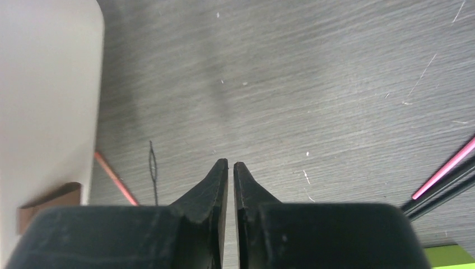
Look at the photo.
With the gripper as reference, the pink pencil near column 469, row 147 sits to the right.
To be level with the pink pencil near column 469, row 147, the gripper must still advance 4.5 cm.
